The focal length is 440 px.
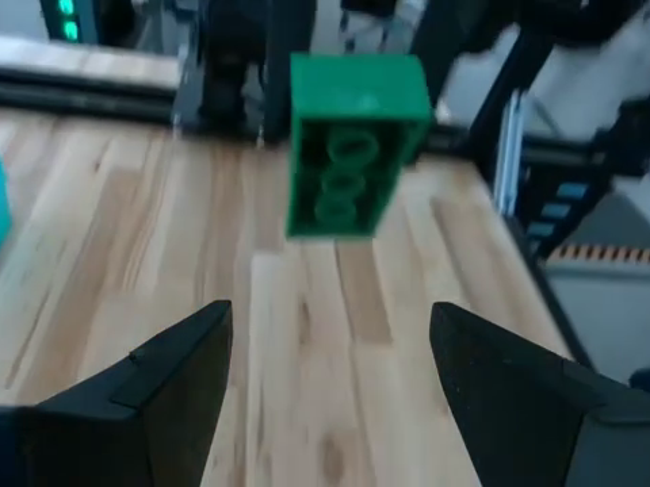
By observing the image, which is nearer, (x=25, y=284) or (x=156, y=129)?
(x=25, y=284)

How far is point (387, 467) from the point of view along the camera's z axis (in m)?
0.33

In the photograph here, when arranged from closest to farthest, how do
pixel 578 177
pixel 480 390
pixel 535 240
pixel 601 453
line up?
pixel 601 453, pixel 480 390, pixel 578 177, pixel 535 240

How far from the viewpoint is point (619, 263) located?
1909 millimetres

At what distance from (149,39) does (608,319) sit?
2.33m

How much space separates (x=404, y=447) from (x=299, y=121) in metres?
0.31

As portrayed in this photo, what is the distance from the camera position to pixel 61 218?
1.370 ft

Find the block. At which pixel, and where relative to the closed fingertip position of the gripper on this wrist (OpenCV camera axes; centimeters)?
(354,141), offset (0.4, -4.8, 1.0)

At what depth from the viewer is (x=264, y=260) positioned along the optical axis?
0.44m

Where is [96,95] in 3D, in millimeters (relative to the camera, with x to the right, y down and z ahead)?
(-294, -191, 547)

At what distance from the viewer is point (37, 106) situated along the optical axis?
51.4cm

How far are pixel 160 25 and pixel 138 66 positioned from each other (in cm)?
191.6

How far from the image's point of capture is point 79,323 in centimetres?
35.0

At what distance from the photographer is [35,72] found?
21.45 inches

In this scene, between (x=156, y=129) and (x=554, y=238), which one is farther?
(x=554, y=238)

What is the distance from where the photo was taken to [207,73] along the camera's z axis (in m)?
0.52

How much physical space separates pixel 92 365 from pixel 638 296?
2.04m

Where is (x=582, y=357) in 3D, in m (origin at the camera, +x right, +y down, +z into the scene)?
(0.250, 0.111, 0.437)
